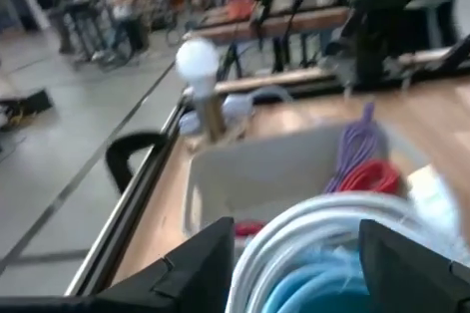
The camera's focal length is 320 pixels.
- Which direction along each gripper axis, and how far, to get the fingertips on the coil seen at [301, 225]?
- Right: 0.5 cm, down: 2.6 cm and forward: 5.9 cm
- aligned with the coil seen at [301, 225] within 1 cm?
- No
